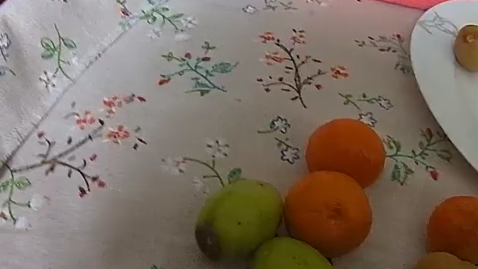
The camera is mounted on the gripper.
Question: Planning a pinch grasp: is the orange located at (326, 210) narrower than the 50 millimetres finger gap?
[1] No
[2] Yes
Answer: [2] Yes

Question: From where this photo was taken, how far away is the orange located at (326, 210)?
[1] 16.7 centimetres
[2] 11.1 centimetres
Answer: [1] 16.7 centimetres

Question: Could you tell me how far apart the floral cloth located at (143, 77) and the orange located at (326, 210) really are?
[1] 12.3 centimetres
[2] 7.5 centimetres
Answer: [1] 12.3 centimetres

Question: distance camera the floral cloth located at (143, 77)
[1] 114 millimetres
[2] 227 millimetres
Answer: [2] 227 millimetres

